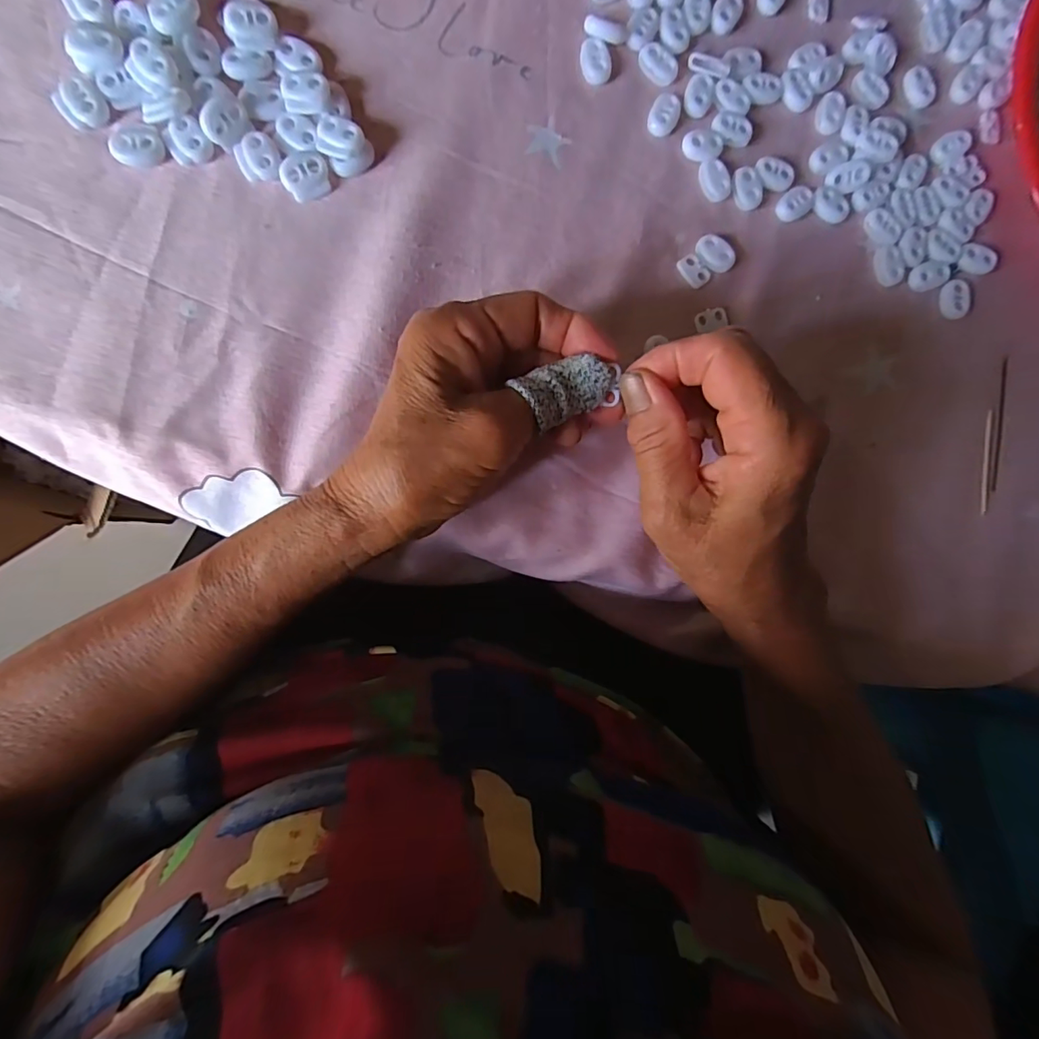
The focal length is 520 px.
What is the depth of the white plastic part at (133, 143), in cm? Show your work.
Opposite edges: (107, 146), (165, 146)
True span ≈ 2.7 cm
Span in pixels = 165 - 107 = 58 px
Depth = focal length × true span / span in pixels = 520 × 2.7 / 58 = 24.2 cm
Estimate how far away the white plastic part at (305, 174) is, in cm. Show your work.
Opposite edges: (278, 177), (329, 177)
True span ≈ 2.4 cm
Span in pixels = 329 - 278 = 51 px
Depth = focal length × true span / span in pixels = 520 × 2.4 / 51 = 24.5 cm
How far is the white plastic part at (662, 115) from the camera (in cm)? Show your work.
Opposite edges: (664, 92), (664, 137)
True span ≈ 2.4 cm
Span in pixels = 137 - 92 = 45 px
Depth = focal length × true span / span in pixels = 520 × 2.4 / 45 = 27.7 cm
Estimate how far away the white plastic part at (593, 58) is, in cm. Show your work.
Opposite edges: (595, 37), (595, 86)
True span ≈ 2.5 cm
Span in pixels = 86 - 37 = 49 px
Depth = focal length × true span / span in pixels = 520 × 2.5 / 49 = 26.5 cm
